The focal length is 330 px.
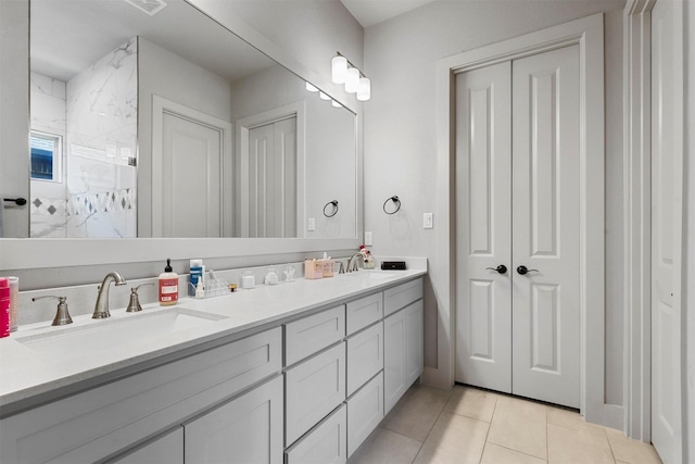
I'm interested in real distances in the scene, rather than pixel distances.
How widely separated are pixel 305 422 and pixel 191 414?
1.59 feet

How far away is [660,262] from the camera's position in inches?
61.1

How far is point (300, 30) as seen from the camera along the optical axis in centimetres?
206

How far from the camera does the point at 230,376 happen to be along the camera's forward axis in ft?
3.02

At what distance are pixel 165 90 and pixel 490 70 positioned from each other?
204cm

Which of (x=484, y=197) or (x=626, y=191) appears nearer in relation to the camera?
(x=626, y=191)

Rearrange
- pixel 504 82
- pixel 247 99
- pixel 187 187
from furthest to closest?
1. pixel 504 82
2. pixel 247 99
3. pixel 187 187

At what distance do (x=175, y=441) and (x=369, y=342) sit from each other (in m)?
0.98

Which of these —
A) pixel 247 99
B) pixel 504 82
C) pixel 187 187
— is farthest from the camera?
pixel 504 82

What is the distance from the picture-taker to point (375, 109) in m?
2.63

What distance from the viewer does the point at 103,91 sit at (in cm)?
114

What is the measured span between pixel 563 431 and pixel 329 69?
2.69m

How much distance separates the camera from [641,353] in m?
1.71

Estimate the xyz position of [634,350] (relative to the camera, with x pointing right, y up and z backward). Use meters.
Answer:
(1.52, -0.63, -1.73)

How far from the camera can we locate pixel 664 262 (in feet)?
4.98

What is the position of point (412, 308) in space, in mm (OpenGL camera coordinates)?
(428, -504, -2158)

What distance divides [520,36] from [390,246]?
5.40 feet

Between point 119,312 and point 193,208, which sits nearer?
point 119,312

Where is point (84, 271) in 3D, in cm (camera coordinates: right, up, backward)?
(-88, -13, -109)

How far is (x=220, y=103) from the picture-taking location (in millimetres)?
1571

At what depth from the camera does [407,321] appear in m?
2.08

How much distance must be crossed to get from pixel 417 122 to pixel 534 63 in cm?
81
